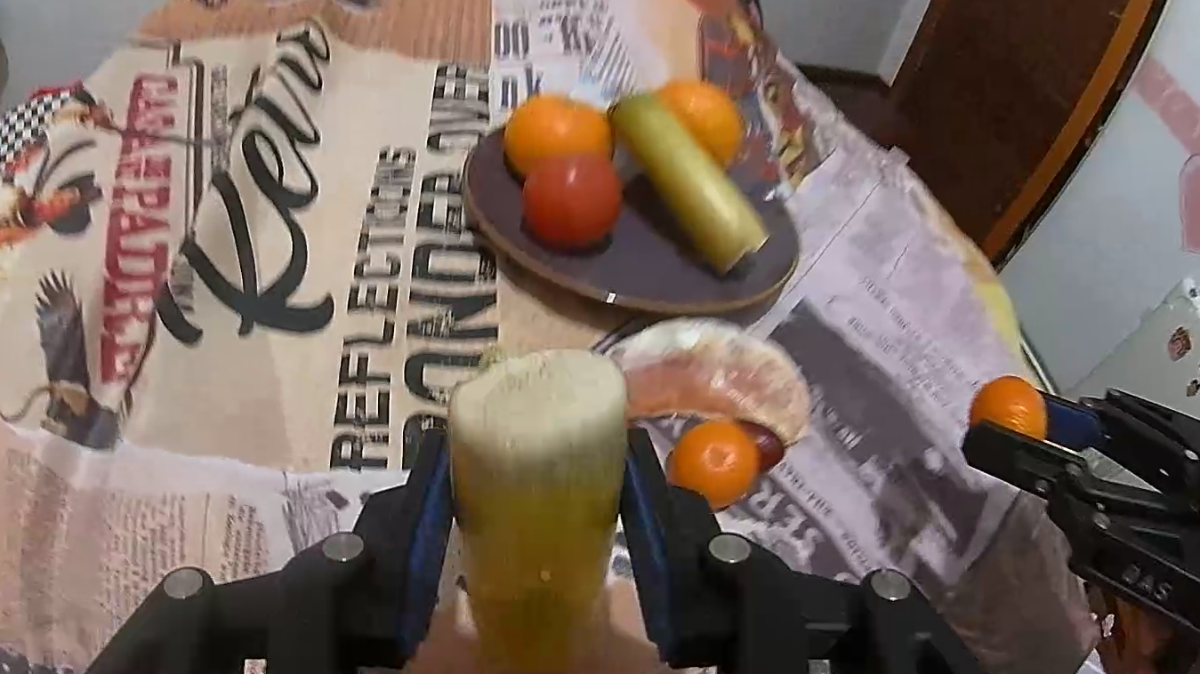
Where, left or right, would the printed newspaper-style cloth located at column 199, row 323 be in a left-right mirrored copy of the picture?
Right
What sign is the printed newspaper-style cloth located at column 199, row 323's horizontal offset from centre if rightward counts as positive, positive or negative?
Negative
